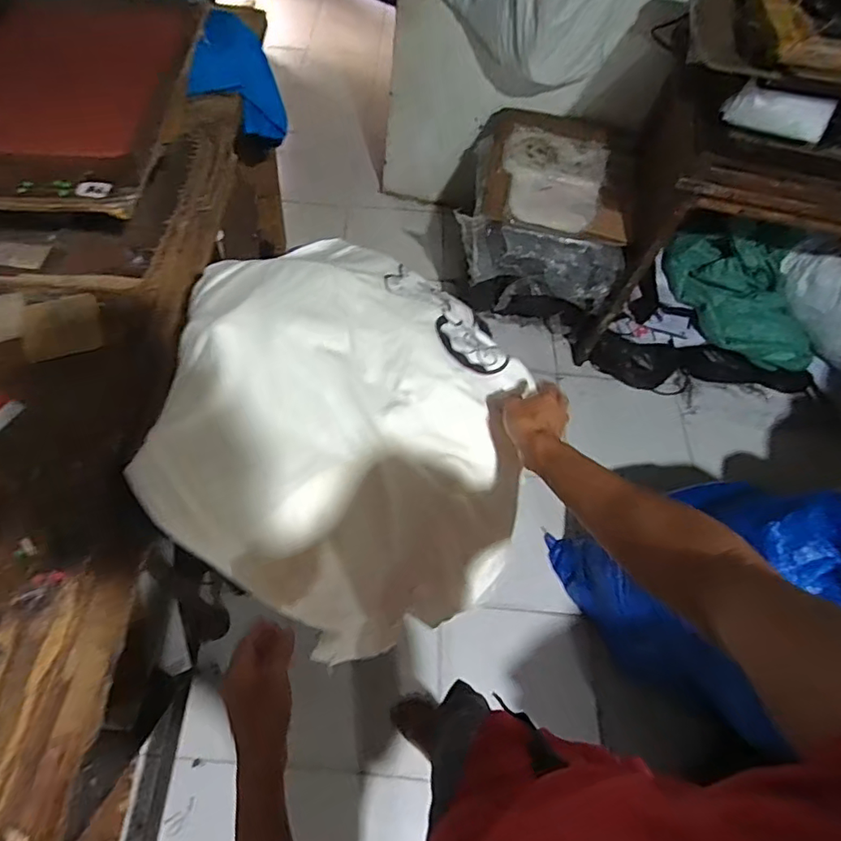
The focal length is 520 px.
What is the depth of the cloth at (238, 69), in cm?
123.4
